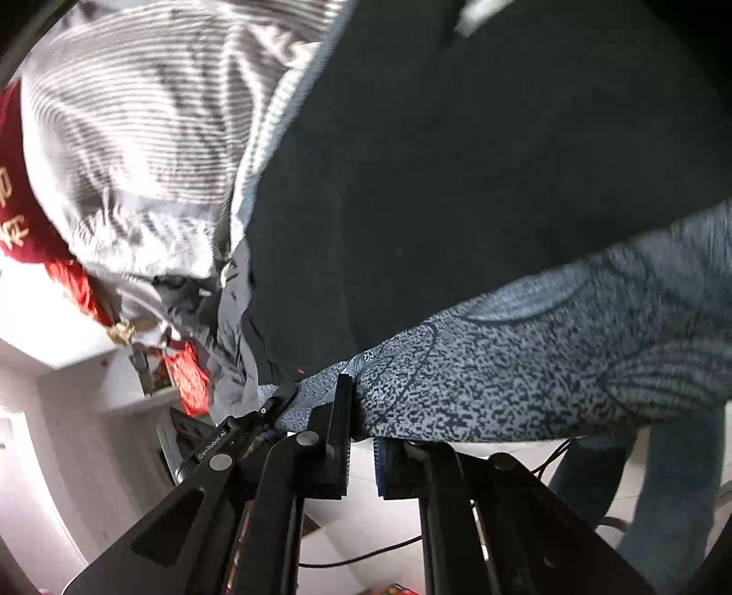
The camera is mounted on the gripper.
| point-to-point distance pixel (x=492, y=476)–pixel (x=128, y=239) (cm) | 77.7 |
| point-to-point distance pixel (x=411, y=454)–pixel (x=151, y=432) (cm) | 354.1 |
| point-to-point distance pixel (x=389, y=471)–pixel (x=206, y=346) (cm) | 81.6 |
| camera range to pixel (x=492, y=476) (cm) | 6.5 |
| camera range to pixel (x=389, y=471) (cm) | 7.6 |
